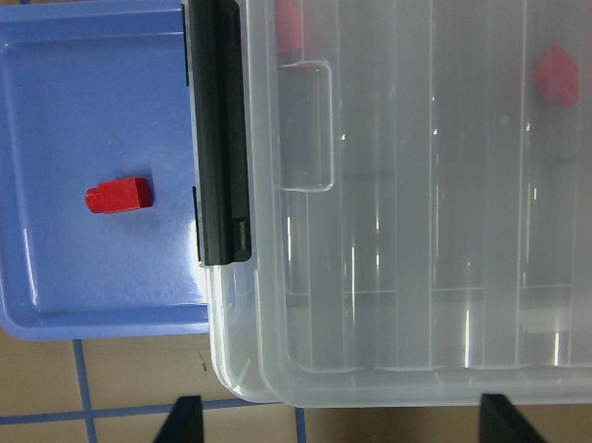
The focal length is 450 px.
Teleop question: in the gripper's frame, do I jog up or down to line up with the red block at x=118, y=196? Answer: up
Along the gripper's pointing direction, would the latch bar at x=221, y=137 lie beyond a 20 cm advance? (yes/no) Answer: no
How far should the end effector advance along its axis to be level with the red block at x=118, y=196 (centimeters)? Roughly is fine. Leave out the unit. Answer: 30
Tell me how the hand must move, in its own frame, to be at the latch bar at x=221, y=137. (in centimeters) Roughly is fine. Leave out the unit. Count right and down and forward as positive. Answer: (-7, -11, 16)
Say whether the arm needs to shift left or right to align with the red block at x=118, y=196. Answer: left
